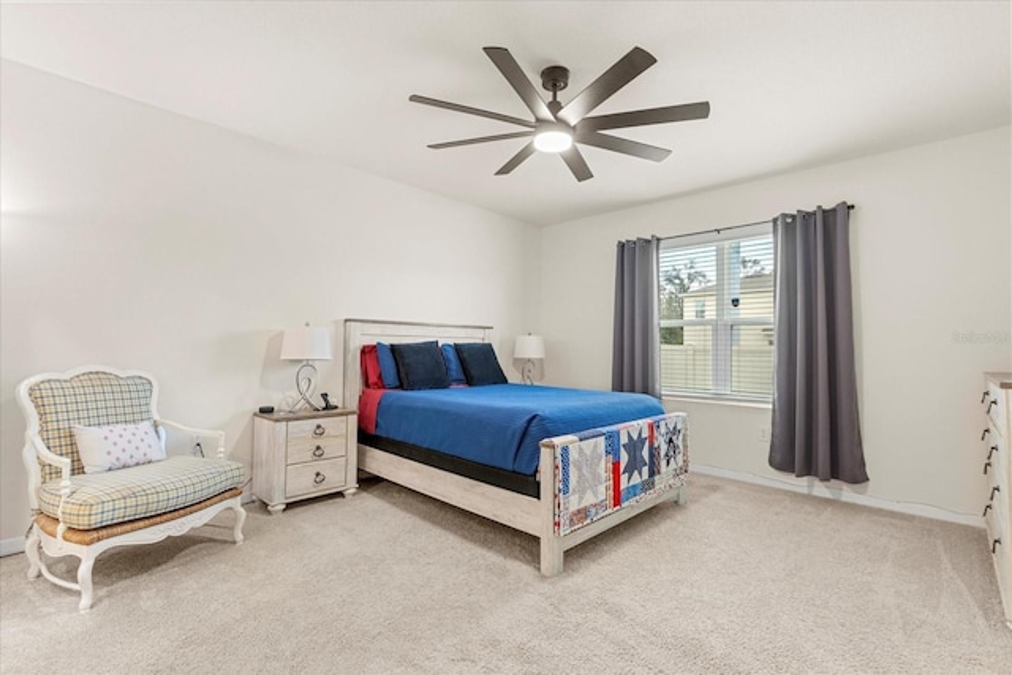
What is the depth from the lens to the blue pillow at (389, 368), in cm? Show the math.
Edge pixels: (383, 342), (391, 388)
Physical span across the view ≈ 37.6 cm
Span in the image = √((391 - 383)² + (388 - 342)²) = 47 px
Focal length ≈ 470 px
Distance = focal length × physical span / span in the image = 470 × 37.6 / 47 = 376.0 cm
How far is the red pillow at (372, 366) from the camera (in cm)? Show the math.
Edge pixels: (364, 344), (375, 389)
Physical span across the view ≈ 37.2 cm
Span in the image = √((375 - 364)² + (389 - 344)²) = 46 px
Distance = focal length × physical span / span in the image = 470 × 37.2 / 46 = 380.1 cm
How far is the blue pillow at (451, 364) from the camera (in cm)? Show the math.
Edge pixels: (446, 342), (459, 385)
Physical span across the view ≈ 40.1 cm
Span in the image = √((459 - 446)² + (385 - 342)²) = 45 px
Distance = focal length × physical span / span in the image = 470 × 40.1 / 45 = 418.8 cm
